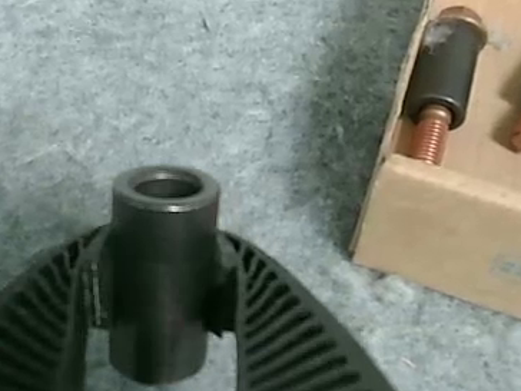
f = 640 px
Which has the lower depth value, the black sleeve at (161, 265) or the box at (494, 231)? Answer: The black sleeve.
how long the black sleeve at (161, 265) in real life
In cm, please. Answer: 4.1 cm.
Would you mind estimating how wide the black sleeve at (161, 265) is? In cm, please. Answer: 2.2 cm.
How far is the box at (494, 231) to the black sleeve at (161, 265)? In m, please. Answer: 0.079 m.
